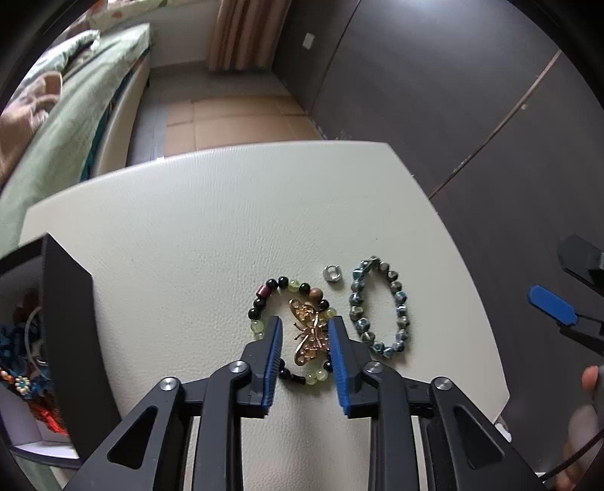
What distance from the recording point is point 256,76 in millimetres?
1116

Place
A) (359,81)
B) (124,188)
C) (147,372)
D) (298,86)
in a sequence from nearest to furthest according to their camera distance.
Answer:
(147,372), (124,188), (359,81), (298,86)

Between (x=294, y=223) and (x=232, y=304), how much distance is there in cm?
7.6

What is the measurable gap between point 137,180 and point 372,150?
249 millimetres

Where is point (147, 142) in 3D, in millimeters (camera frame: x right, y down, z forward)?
(-635, -488, 694)

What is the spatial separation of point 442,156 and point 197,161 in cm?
59.3

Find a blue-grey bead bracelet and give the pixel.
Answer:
(357,302)

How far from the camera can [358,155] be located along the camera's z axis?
0.758 ft

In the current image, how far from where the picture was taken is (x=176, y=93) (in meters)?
0.87

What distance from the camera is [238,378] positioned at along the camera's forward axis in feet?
0.23

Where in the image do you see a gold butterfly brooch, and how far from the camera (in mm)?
[310, 332], 140 mm

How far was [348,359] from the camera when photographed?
0.278 feet

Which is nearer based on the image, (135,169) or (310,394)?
(310,394)

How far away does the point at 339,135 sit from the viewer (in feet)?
2.78

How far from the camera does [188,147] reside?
2.409 ft

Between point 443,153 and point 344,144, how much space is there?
1.443ft

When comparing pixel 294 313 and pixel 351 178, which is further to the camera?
pixel 351 178

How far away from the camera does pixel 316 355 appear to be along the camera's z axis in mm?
135

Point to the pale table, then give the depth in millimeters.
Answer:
[227, 212], 161 millimeters

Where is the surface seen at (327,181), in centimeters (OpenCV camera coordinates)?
(2.1, -7.3, 20.1)

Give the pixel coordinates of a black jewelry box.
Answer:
[72, 321]

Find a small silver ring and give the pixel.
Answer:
[332, 273]

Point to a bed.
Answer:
(76, 98)
